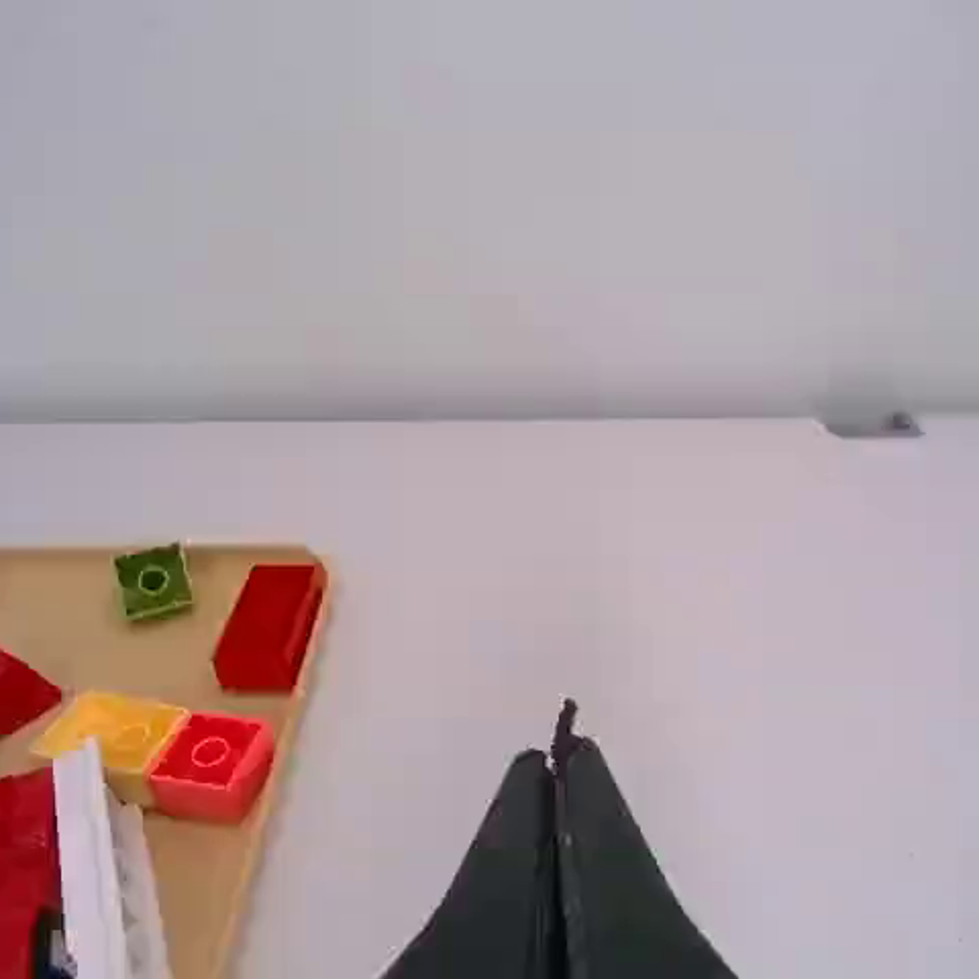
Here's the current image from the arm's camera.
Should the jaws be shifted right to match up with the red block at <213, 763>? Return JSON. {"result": false}
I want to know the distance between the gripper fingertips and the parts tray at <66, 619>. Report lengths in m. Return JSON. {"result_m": 0.375}
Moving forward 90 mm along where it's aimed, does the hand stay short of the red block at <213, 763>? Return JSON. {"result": true}
